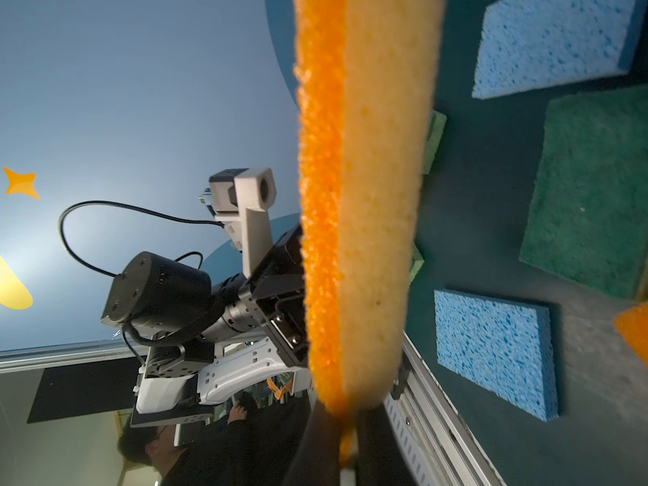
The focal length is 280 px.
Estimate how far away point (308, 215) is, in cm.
6.8
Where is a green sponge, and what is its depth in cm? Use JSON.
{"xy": [621, 139], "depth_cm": 16.1}
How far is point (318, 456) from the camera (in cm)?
6.1
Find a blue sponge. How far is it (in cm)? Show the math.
Pixel: (492, 335)
Edge pixels: (437, 346), (553, 365)
Apparent span = √((553 − 437)² + (365 − 346)²) = 118 px
Physical span ≈ 11.3 cm
Depth = focal length × physical span / apparent span = 280 × 11.3 / 118 = 26.8 cm
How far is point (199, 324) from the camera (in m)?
0.267
